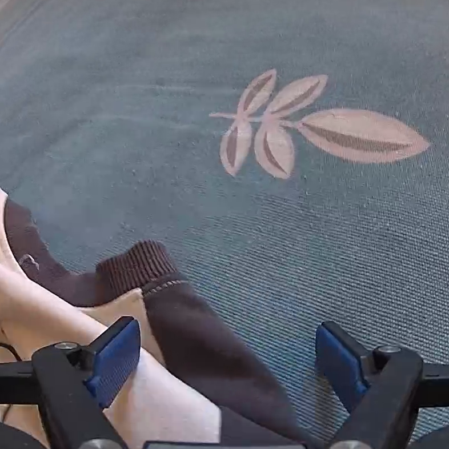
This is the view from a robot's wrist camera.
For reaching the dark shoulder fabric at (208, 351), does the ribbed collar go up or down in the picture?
down
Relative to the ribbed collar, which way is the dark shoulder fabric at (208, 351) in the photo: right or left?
right
